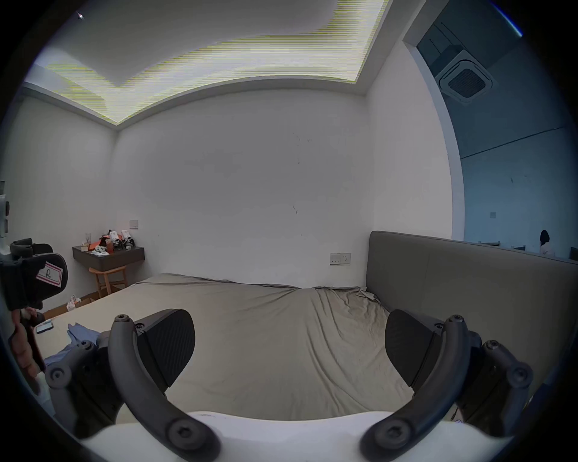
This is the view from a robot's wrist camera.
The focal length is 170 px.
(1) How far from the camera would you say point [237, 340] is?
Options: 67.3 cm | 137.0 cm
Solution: 67.3 cm
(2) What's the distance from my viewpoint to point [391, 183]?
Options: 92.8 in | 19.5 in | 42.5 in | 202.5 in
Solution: 42.5 in
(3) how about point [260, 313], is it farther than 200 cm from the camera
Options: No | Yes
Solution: No
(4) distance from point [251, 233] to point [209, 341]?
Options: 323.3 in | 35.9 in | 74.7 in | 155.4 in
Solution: 35.9 in
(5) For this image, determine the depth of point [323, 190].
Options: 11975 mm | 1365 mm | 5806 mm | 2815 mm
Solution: 1365 mm
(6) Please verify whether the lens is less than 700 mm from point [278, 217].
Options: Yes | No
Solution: No
